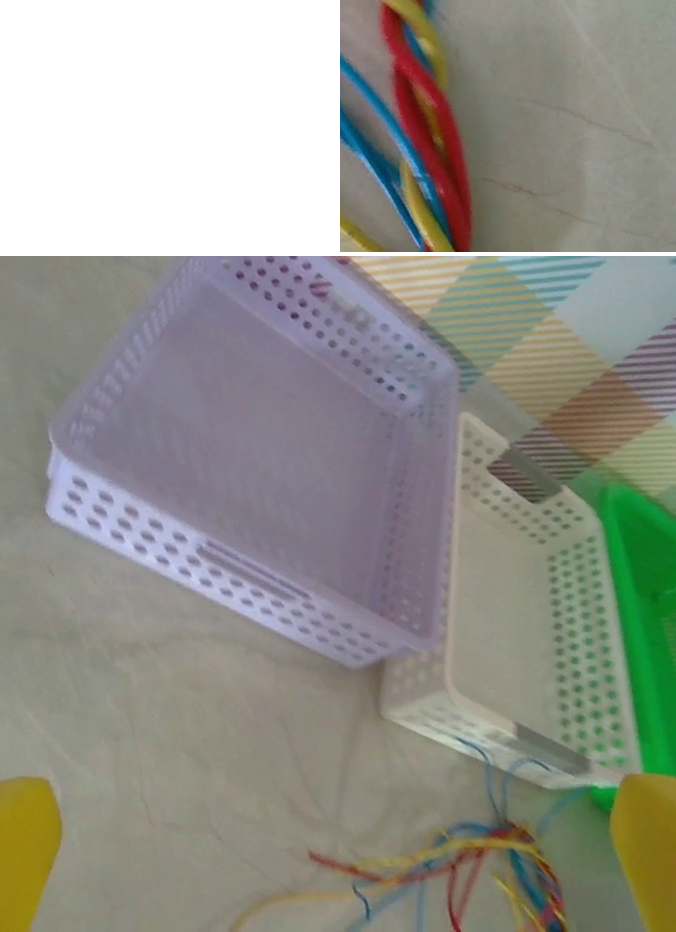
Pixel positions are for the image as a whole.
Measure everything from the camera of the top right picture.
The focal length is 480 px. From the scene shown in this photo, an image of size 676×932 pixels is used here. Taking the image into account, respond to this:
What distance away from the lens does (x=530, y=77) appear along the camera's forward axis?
0.294 ft

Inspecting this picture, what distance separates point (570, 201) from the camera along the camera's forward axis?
92 millimetres

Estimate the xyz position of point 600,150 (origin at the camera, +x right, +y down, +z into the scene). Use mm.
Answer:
(17, 5, 91)

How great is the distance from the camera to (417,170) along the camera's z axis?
0.08m

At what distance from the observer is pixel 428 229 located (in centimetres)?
8.0

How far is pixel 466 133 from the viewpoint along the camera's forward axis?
3.55 inches

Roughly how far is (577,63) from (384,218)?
0.05 m

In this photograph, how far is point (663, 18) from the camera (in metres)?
0.09

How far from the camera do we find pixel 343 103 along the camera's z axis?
0.09 meters

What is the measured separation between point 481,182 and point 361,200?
0.079 feet

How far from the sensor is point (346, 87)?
8.8 centimetres

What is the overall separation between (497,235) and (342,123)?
37mm

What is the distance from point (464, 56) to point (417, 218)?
31 mm

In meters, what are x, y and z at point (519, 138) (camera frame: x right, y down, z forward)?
(0.002, 0.002, 0.091)
